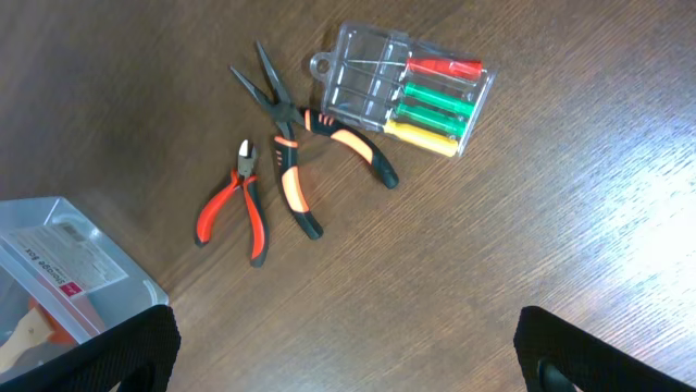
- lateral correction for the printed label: left
